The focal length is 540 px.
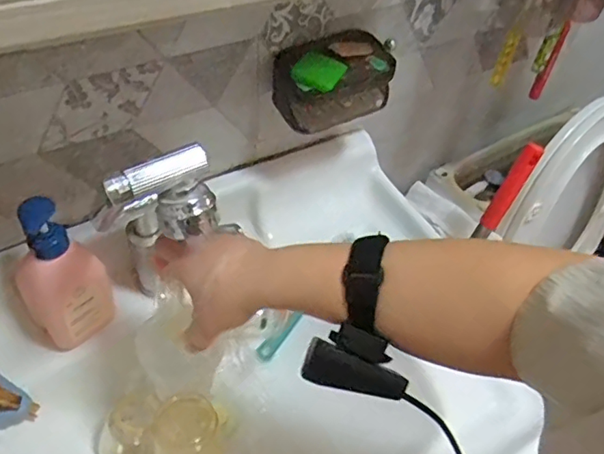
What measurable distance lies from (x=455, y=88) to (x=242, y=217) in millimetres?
404

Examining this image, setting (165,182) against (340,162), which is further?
(340,162)

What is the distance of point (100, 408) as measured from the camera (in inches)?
25.43

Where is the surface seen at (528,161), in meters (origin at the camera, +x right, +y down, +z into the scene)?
(0.299, -0.086, 0.716)

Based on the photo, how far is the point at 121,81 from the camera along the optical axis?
553 mm

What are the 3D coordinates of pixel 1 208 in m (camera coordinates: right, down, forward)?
(-0.320, -0.020, 0.577)

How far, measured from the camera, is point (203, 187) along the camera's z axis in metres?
0.429

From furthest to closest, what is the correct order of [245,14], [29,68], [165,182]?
[245,14]
[29,68]
[165,182]

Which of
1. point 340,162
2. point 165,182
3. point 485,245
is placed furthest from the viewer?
point 340,162

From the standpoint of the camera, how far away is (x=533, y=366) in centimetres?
31.9

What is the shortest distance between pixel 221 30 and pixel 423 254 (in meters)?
0.338

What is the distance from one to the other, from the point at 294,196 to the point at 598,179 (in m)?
0.582

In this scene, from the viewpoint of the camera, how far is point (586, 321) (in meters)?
0.277

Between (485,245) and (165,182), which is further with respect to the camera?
(165,182)

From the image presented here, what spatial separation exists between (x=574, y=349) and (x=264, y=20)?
1.493 feet

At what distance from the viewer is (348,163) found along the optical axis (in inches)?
31.40

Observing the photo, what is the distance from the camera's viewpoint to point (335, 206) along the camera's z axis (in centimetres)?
78.5

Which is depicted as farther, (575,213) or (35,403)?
(575,213)

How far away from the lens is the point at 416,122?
2.926 ft

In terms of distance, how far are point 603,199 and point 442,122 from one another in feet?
1.338

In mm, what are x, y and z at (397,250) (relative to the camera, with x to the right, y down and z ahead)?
(68, 17, 386)

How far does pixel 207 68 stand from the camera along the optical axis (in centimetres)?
59.2

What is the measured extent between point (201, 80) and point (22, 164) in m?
0.208
